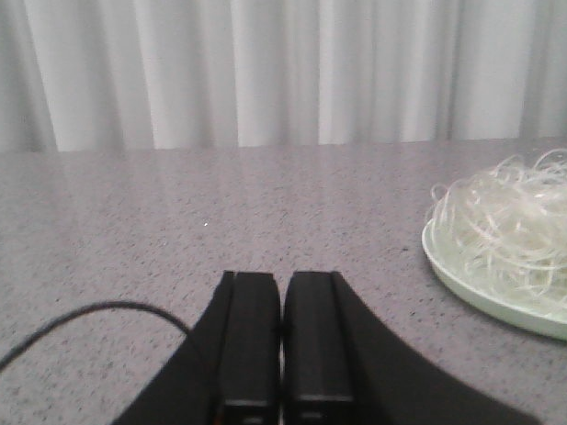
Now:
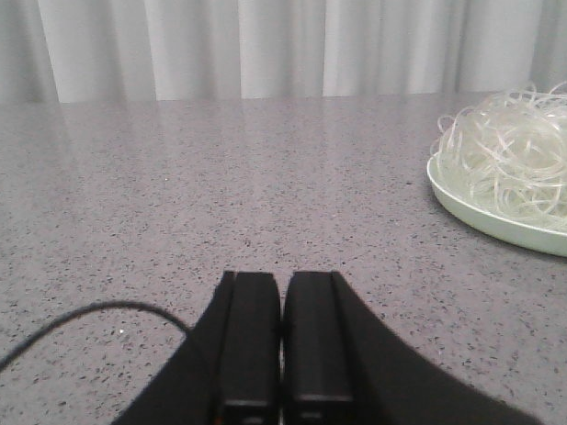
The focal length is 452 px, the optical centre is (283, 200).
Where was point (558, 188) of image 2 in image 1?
[549, 271]
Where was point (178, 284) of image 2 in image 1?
hidden
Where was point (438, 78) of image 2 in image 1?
[431, 126]
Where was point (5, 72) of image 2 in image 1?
[4, 123]
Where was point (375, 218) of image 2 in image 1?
[373, 291]
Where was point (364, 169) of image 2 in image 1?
[360, 231]
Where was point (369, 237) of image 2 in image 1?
hidden
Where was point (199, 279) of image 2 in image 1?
hidden
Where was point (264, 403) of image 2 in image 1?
on the gripper
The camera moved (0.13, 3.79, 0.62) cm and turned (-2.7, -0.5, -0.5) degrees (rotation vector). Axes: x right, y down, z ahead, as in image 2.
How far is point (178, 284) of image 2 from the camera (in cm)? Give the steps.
In image 1: hidden, so can't triangulate
Depth ≈ 26.0 cm
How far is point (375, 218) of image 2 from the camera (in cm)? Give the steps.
In image 1: (373, 291)
Lens distortion: small
Corrected for the turn = (373, 291) rotated by (2.7, 0.5, 0.5) degrees = (376, 270)
Shift in y = 270 - 218 = 52 px
Pixels from centre = 270 - 200 = 70 px
Depth = (focal length * move down - pixels from centre * move ahead) / shift = (452 * 3.79 - 70 * 0.62) / 52 = (1713.08 - 43.4) / 52 = 1669.68 / 52 = 32.1 cm
